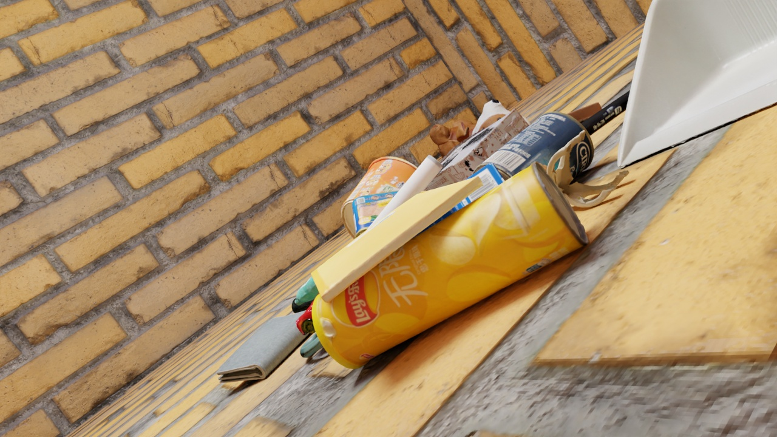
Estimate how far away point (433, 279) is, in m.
0.40
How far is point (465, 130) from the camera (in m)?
1.00
